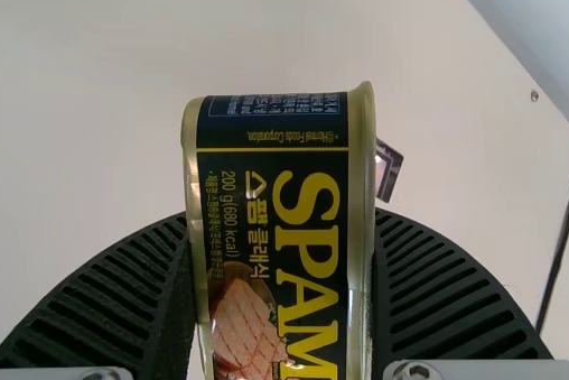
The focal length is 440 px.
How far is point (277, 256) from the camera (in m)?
0.112
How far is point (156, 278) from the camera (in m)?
0.102
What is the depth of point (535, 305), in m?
0.627
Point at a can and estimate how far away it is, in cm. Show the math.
Position in the image: (279, 166)
Edge pixels: (190, 244), (372, 244)
Apparent span = 372 - 190 = 182 px
Actual span ~ 4.7 cm
Depth = focal length * actual span / apparent span = 440 * 4.7 / 182 = 11.4 cm
